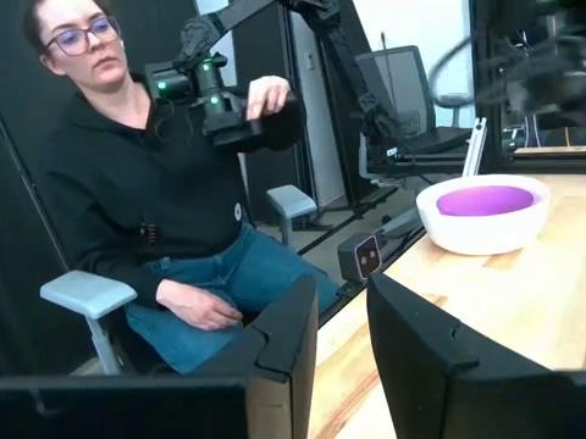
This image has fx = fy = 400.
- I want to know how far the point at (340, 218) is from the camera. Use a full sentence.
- The range from the camera to the point at (340, 218) is 119.0 inches.
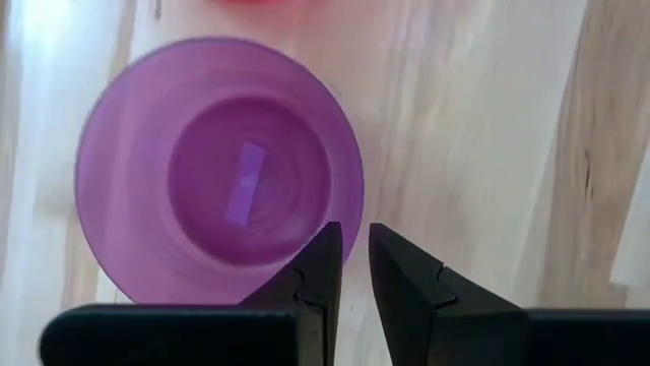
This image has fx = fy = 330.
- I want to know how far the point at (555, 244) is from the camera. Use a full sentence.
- The range from the camera to the point at (555, 244) is 6.6 inches.
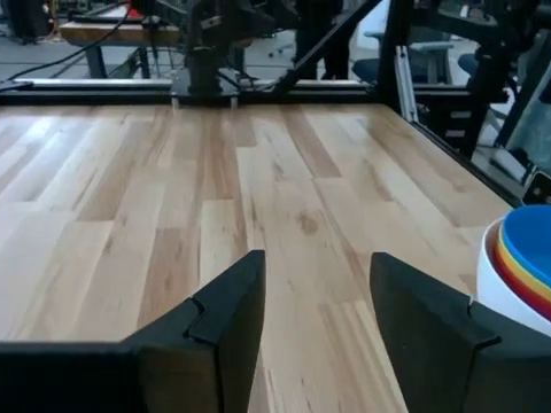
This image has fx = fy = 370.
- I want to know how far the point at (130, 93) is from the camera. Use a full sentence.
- The range from the camera to the point at (130, 93) is 27.6 inches.
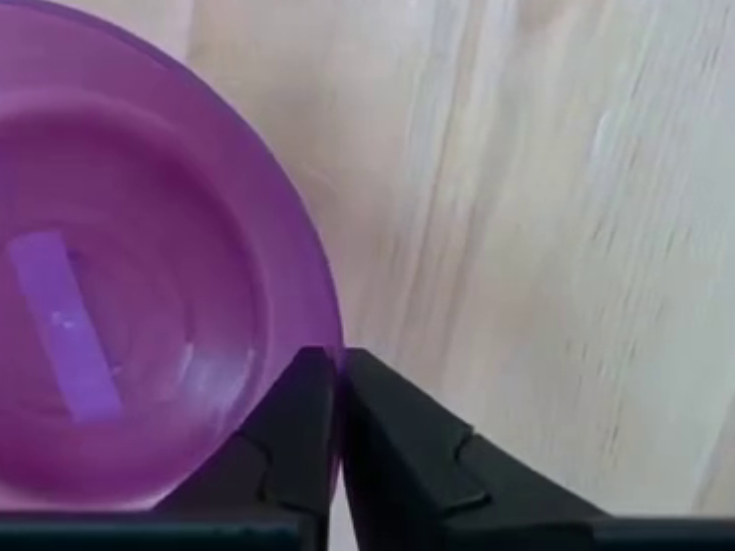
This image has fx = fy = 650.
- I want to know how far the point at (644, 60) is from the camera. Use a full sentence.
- The range from the camera to the point at (644, 60) is 5.6 inches.
